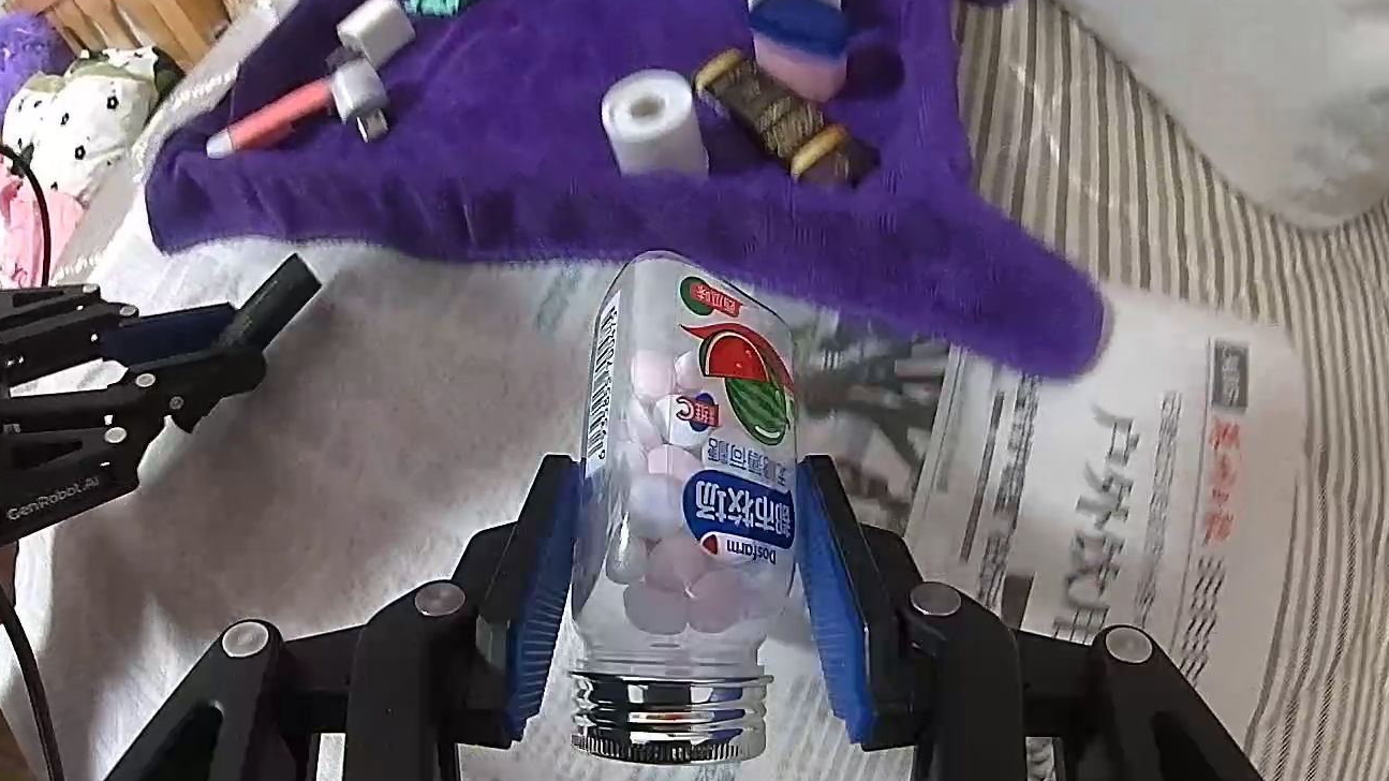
If both were identical tools, which would look larger to this wrist camera, the candy bottle at pixel [682, 557] or the white tape roll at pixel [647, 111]?
=> the candy bottle
If the camera's far clipping plane were pulled steadily inward, which of the white tape roll or the candy bottle at pixel [682, 557] would get clipped first?
=> the white tape roll
